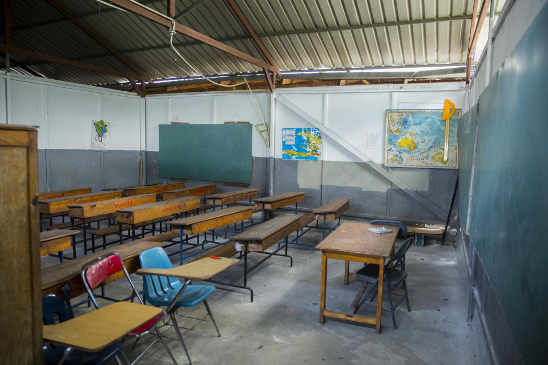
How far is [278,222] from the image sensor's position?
16.8 feet

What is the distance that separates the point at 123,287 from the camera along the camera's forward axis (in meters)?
4.25

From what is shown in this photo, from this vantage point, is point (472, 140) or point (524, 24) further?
point (472, 140)

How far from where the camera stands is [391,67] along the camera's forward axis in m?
7.49

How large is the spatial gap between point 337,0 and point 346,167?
10.8ft

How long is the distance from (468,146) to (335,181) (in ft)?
13.5

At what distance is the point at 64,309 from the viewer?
7.47 ft

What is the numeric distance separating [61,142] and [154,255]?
695 centimetres

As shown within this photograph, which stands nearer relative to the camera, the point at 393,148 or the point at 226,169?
the point at 393,148

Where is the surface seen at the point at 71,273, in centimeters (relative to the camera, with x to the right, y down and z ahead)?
(-152, 68, 265)

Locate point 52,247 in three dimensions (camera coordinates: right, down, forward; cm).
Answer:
(-231, 68, 368)

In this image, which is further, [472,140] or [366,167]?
[366,167]

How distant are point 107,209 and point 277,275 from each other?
9.05 feet

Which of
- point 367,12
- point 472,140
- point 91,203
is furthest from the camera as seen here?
point 367,12

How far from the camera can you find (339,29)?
7.09 m

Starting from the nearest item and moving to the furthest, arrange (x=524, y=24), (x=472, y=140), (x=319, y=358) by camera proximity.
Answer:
(x=524, y=24) < (x=319, y=358) < (x=472, y=140)

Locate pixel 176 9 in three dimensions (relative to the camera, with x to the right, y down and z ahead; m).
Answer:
(-2.08, -3.71, 7.55)

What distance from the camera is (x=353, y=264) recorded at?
17.5 ft

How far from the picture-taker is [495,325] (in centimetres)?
233

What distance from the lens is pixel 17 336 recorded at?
148 cm

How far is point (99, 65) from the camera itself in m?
10.0

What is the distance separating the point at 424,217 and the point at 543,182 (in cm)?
651

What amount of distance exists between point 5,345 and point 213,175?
7780 millimetres
